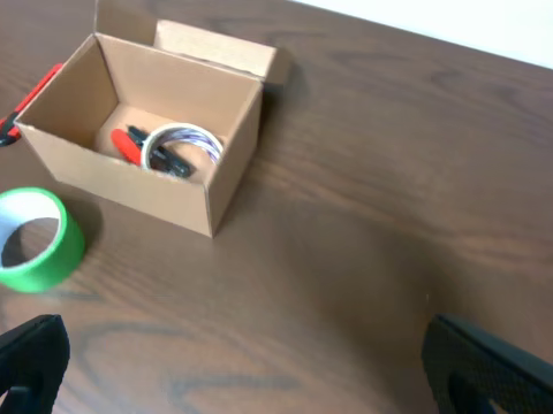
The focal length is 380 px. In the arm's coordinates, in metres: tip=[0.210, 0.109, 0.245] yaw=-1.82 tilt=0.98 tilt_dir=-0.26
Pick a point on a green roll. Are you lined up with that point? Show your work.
Green roll: at (24, 205)
Where the gripper would land, going straight down: (240, 405)
Offset right in the picture: about -0.215 m
Offset up in the picture: about 0.171 m
Picture right, in the arm's axes = (cos(yaw), sin(yaw)) = (cos(-1.82), sin(-1.82)) = (-0.247, -0.969)
Picture up, in the arm's axes = (-sin(yaw), cos(yaw)) = (0.969, -0.247)
Move = offset right * picture right + offset up * picture up = -0.215 * (-0.247, -0.969) + 0.171 * (0.969, -0.247) = (0.219, 0.166) m
Target = tip + move = (0.210, 0.109) + (0.219, 0.166) = (0.429, 0.275) m
Length of the move = sqrt(0.219^2 + 0.166^2) = 0.275 m
Lined up (within 0.02 m)? 0.275 >= 0.02, so no
